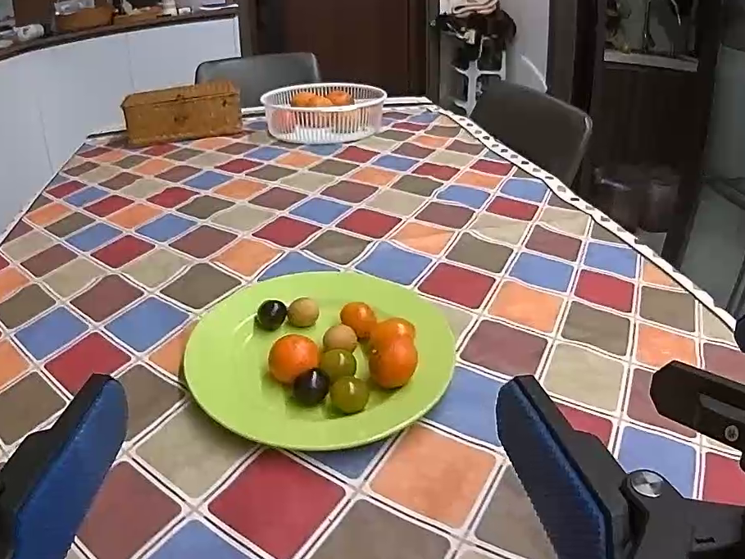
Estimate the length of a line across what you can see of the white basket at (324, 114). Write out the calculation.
Physical size ≈ 23.3 cm
Edges: (264, 113), (383, 113)
Apparent size = 383 − 264 = 119 px
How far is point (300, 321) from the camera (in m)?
0.439
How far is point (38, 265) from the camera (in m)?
0.586
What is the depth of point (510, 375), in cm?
37.9
